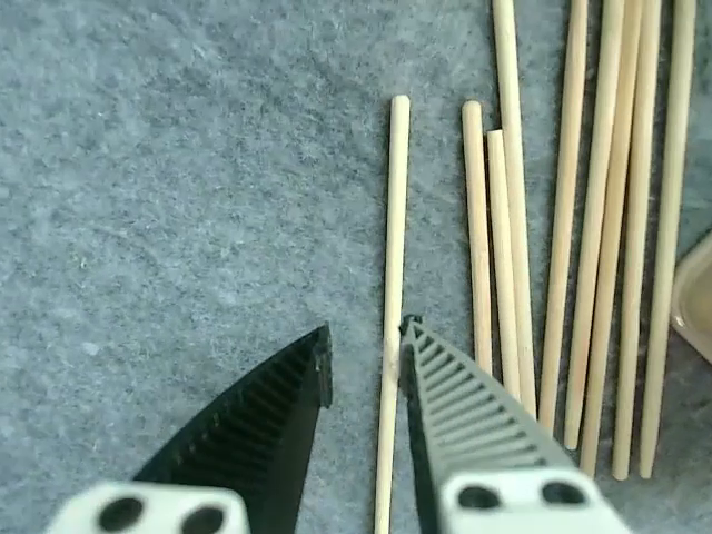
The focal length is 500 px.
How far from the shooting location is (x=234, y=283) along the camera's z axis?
0.532 ft

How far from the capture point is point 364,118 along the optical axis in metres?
0.151

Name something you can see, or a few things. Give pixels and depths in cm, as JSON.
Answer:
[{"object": "lone chopstick", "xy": [396, 200], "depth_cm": 15.5}]

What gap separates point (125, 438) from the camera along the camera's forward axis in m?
0.175

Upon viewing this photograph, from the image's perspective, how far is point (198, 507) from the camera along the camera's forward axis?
0.245 ft

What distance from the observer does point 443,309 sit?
0.561 ft

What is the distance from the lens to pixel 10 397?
6.59 inches

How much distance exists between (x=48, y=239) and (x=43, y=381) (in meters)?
0.048

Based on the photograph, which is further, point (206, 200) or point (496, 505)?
point (206, 200)

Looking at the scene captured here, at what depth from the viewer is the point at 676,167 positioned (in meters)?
0.159

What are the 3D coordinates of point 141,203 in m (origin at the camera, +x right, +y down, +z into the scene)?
(-0.065, -0.020, 0.153)

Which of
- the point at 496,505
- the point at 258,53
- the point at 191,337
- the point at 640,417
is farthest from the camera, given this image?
the point at 640,417

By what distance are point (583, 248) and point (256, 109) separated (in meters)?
0.113

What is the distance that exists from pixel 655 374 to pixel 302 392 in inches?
5.63

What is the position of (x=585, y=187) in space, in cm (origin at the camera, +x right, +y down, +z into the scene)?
(7.4, -2.6, 16.2)

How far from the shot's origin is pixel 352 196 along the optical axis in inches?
6.20

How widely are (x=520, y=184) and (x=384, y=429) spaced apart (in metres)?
0.096

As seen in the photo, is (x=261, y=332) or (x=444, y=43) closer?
(x=444, y=43)
